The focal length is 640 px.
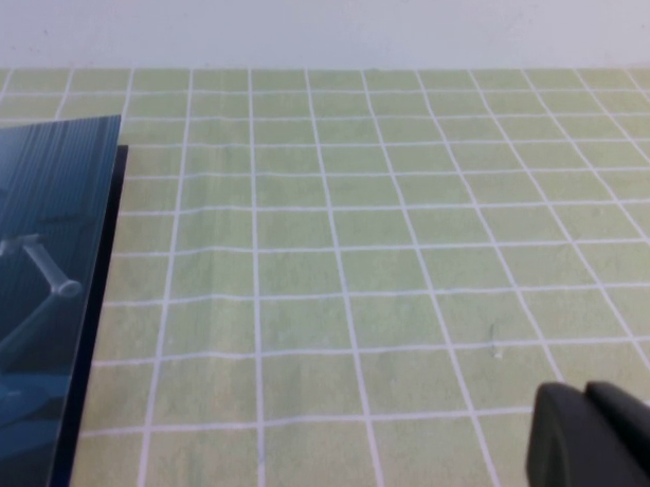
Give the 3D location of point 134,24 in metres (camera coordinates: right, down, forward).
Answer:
(-0.154, -0.177, 0.528)

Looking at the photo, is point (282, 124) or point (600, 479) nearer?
point (600, 479)

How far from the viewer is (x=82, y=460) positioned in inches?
10.34

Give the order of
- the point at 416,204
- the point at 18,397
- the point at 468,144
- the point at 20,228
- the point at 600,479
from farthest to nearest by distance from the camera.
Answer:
the point at 468,144 > the point at 416,204 > the point at 20,228 > the point at 18,397 > the point at 600,479

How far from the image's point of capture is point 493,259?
0.38 meters

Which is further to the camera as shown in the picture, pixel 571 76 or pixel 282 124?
pixel 571 76

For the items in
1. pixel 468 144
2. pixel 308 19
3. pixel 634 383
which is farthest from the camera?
pixel 308 19

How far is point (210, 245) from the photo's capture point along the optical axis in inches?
14.74

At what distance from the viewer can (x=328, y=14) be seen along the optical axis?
1.770 feet

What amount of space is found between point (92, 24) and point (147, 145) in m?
0.14

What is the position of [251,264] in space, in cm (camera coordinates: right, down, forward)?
(-4.2, 1.2, 36.3)

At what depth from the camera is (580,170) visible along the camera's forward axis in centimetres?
46.0

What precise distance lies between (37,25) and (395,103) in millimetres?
293

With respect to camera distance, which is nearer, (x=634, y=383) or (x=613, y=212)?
(x=634, y=383)

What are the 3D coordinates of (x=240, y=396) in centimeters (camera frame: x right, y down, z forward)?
(-3.8, 7.0, 29.1)

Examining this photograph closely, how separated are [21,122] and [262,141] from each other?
0.572 ft

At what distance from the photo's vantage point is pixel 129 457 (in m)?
0.27

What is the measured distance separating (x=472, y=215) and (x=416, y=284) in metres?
0.08

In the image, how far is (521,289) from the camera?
359mm

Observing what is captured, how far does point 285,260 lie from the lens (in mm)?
366

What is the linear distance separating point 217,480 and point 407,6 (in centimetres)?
42.3

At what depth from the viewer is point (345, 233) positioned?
390 mm

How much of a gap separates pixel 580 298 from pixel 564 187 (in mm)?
112
